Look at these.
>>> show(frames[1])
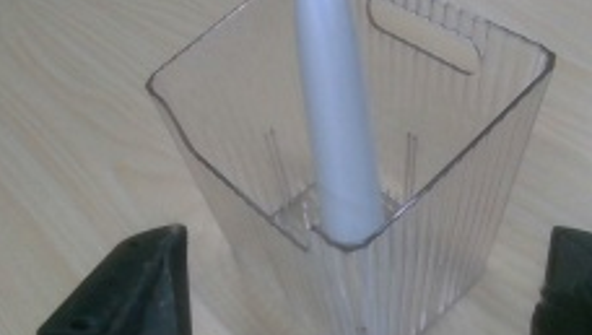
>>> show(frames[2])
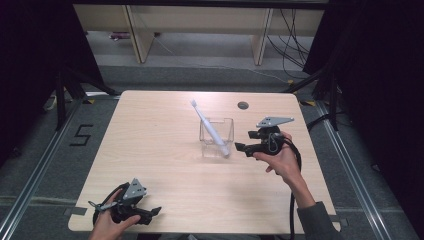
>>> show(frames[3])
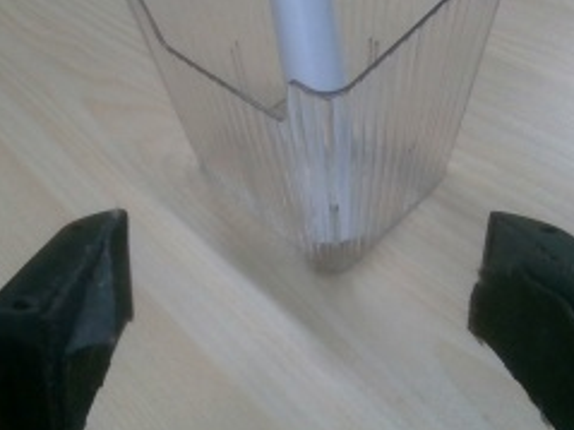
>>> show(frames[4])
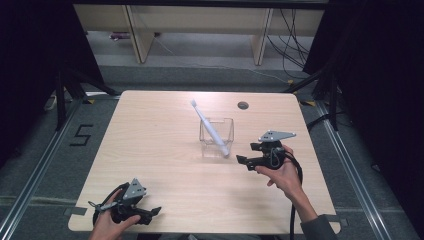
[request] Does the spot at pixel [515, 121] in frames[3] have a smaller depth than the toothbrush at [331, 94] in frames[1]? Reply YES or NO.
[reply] NO.
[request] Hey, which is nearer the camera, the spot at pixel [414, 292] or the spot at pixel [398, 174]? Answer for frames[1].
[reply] The spot at pixel [414, 292].
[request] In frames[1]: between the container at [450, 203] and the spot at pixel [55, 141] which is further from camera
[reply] The spot at pixel [55, 141].
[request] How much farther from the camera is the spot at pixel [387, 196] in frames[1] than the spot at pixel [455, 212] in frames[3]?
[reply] 0.044 m.
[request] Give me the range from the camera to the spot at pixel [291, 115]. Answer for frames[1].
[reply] 0.265 m.
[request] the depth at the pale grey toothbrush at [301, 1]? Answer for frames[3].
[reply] 0.199 m.
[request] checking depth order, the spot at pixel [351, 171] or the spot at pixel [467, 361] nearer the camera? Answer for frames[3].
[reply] The spot at pixel [351, 171].
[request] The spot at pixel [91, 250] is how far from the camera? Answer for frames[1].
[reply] 0.294 m.
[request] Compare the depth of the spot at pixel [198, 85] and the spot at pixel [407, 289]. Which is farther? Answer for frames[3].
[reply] The spot at pixel [407, 289].
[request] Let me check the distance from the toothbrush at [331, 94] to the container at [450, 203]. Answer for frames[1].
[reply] 0.067 m.
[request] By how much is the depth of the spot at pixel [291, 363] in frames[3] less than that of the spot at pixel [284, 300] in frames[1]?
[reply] 0.036 m.
